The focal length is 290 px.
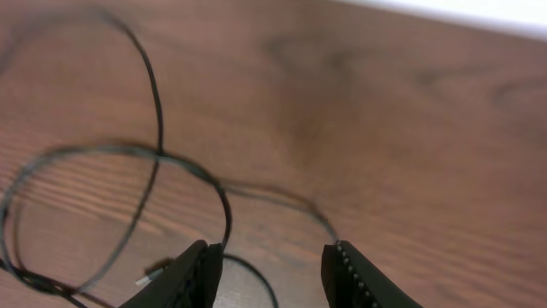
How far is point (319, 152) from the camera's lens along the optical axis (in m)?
0.347

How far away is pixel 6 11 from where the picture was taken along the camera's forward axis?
38.8cm

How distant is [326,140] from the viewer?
35.0cm

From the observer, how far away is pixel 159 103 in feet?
1.182

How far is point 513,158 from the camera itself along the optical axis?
0.347 metres

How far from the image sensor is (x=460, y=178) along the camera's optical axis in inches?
13.44

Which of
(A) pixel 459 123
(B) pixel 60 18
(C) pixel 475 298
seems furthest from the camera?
(B) pixel 60 18

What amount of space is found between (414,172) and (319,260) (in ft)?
0.494

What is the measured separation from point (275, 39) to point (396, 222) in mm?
269

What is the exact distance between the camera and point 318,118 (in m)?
0.357

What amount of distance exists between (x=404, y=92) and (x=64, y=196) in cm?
42.5

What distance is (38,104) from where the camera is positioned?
0.359 meters

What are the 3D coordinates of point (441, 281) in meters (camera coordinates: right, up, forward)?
(0.183, -0.139, 0.317)

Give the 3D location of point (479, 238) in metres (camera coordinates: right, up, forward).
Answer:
(0.232, -0.095, 0.327)

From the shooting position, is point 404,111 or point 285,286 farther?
point 404,111

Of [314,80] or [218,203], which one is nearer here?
[218,203]

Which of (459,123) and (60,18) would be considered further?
(60,18)

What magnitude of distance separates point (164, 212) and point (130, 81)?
17.1 cm

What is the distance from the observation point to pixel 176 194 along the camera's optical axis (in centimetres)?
33.6

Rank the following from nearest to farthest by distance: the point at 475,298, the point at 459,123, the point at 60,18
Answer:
the point at 475,298 → the point at 459,123 → the point at 60,18

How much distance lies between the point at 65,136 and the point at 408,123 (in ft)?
1.368

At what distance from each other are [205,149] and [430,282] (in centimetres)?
29.3

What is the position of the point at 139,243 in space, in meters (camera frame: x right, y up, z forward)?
(-0.149, -0.100, 0.324)
